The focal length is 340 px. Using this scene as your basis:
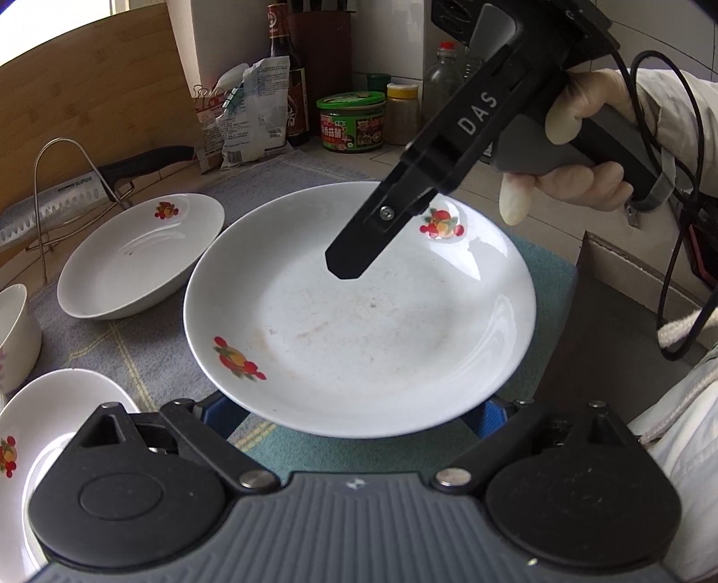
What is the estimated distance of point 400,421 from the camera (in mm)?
110

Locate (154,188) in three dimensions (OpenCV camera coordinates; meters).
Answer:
(-0.297, -0.168, 0.409)

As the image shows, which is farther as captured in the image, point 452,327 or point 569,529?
point 452,327

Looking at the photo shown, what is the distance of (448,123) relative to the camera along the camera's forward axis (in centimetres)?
8.4

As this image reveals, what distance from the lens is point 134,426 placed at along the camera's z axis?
0.239 ft

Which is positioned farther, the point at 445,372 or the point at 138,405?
the point at 138,405

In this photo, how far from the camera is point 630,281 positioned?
300 millimetres

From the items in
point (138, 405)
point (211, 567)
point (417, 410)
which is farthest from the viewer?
point (138, 405)

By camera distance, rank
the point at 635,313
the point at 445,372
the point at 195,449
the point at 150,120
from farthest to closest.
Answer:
the point at 635,313 → the point at 150,120 → the point at 445,372 → the point at 195,449

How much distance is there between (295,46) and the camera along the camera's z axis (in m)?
0.404

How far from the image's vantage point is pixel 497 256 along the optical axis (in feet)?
0.546

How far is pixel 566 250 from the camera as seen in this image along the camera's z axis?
0.282 metres

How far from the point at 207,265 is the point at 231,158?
1.087ft

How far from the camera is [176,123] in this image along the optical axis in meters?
0.339

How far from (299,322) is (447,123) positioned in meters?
0.120

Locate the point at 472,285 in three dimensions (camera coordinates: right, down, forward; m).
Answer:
(0.063, -0.009, 0.173)

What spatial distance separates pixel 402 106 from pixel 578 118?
0.383m

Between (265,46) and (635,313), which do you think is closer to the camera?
(635,313)

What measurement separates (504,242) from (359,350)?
9.5 cm

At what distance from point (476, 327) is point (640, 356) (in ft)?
1.492

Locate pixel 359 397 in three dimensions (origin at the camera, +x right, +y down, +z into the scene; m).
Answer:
(0.001, 0.040, 0.140)

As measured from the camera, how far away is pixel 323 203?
211 millimetres

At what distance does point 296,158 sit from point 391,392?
0.384m
